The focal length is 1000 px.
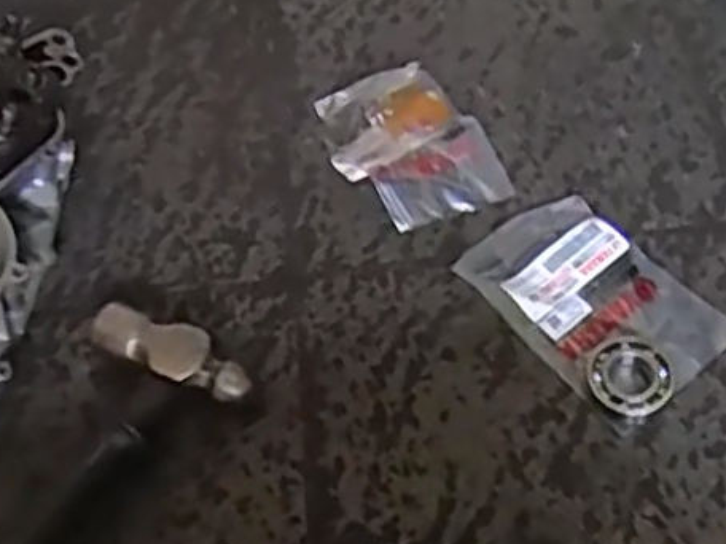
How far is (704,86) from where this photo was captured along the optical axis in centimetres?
69.3

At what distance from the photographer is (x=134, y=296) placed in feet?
2.13

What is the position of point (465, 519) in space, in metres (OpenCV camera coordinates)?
(0.056, 0.136, 0.546)

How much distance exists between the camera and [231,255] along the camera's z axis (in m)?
0.66

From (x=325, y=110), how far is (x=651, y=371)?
29.3 centimetres

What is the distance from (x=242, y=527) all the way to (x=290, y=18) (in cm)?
39.7

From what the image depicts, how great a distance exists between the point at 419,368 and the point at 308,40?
0.29 meters

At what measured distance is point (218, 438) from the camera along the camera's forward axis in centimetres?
57.7

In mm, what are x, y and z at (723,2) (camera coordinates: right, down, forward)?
(272, -204, 740)

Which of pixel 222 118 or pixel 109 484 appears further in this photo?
pixel 222 118

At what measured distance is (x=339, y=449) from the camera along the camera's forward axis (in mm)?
575

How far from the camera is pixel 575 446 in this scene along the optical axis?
561 mm

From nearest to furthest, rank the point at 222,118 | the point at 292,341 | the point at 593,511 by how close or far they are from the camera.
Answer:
the point at 593,511 → the point at 292,341 → the point at 222,118

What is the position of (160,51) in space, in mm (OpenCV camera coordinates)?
(-156, -170, 768)

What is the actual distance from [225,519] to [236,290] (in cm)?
15.1

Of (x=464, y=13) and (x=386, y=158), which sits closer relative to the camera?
(x=386, y=158)

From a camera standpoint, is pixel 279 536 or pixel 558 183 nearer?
pixel 279 536

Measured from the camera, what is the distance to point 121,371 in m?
0.62

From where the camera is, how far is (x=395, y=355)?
60.4cm

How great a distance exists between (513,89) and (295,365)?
0.26 meters

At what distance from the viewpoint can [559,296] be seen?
0.61 metres

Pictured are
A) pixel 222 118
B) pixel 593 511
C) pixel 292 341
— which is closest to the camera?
pixel 593 511

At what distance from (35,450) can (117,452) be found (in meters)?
0.06
